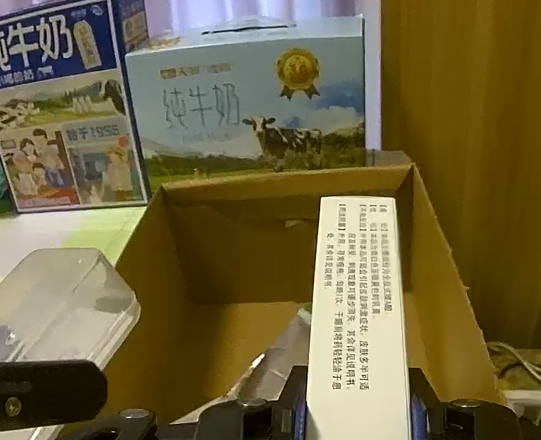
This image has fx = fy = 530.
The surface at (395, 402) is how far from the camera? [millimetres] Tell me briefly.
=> Roughly 109 mm from the viewpoint.
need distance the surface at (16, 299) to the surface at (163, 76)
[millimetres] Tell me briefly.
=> Close to 457 mm.
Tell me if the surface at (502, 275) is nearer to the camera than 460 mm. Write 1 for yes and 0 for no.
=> 0
